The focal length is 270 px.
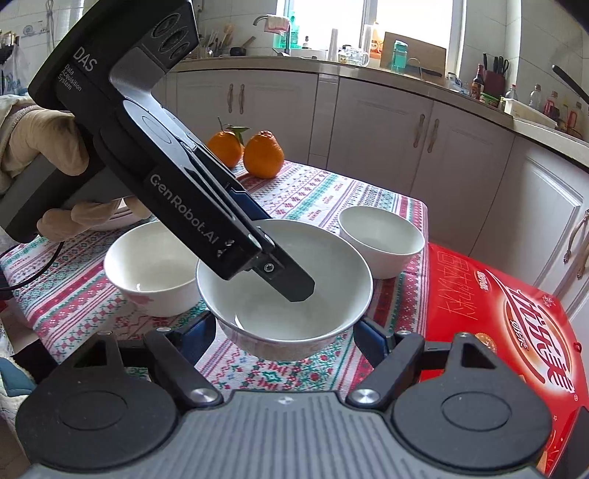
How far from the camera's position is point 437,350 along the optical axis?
8.5 cm

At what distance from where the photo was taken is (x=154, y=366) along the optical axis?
0.075 meters

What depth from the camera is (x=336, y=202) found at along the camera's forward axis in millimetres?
480

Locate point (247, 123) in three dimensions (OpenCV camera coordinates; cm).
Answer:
(-17.2, -59.9, 116.8)

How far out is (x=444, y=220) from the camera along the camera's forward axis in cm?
105.8

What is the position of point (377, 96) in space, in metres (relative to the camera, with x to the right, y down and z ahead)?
(0.360, -0.611, 0.905)

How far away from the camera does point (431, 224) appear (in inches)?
43.21

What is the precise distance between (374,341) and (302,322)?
0.059 m

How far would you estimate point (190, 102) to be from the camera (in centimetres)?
119.9

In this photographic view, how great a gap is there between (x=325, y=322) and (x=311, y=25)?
178.9 centimetres

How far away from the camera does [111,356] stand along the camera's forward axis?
66 millimetres

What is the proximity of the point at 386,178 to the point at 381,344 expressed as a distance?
3.632 feet

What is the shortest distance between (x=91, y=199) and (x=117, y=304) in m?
0.158

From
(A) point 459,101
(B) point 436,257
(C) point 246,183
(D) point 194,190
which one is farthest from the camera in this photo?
(A) point 459,101

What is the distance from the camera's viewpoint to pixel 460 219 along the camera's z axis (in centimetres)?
102.4

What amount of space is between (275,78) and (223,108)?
30.6 cm

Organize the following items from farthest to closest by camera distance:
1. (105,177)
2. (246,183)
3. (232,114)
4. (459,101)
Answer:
1. (232,114)
2. (459,101)
3. (246,183)
4. (105,177)

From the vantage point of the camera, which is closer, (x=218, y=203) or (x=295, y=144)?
(x=218, y=203)

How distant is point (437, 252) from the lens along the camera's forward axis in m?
0.400

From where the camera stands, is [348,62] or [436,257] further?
[348,62]

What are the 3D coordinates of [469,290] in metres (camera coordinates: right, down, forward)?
(0.265, 0.055, 0.328)

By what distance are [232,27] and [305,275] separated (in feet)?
6.127
